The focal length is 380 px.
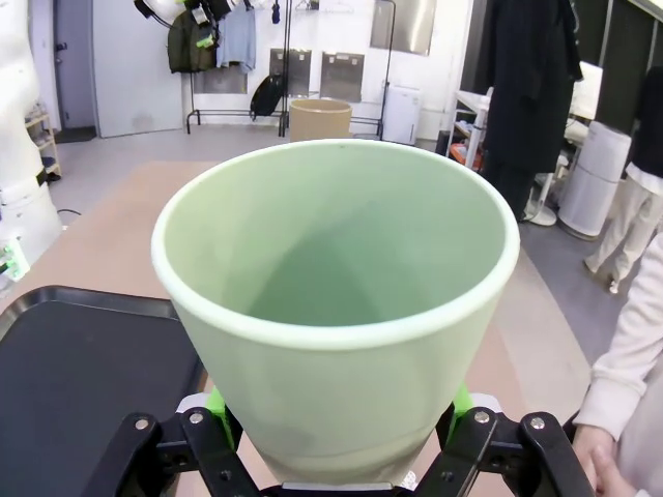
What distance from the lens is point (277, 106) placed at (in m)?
3.642

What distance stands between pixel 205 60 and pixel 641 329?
380.9cm

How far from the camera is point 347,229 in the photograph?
4.90 inches

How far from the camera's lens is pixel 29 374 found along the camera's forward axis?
26.2 centimetres

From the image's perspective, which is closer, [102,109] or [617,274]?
[617,274]

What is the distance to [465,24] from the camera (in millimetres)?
3145

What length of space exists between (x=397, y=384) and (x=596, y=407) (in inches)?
15.18

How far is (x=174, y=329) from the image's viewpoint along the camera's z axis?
0.335 meters

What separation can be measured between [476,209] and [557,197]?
327.8 cm

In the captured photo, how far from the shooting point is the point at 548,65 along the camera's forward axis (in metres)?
1.385

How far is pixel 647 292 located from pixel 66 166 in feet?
12.935

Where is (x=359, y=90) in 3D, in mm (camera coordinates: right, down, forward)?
(260, -1724, 3579)

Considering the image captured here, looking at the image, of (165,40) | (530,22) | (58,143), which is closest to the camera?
(530,22)

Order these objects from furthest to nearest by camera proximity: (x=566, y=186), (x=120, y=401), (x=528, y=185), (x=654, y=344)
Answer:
(x=566, y=186), (x=528, y=185), (x=654, y=344), (x=120, y=401)

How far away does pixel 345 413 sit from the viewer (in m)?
0.066

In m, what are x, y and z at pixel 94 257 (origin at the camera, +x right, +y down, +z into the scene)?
(-0.313, -0.002, 0.421)

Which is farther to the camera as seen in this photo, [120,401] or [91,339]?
[91,339]

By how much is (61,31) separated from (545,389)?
549.0 cm

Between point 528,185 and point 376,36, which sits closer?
point 528,185

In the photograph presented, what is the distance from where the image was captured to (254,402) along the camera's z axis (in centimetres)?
7.1

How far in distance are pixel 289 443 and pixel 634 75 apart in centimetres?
509.5

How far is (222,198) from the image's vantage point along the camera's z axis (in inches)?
3.96

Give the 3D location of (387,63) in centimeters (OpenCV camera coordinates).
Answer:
(53.9, -197.3, 341.8)
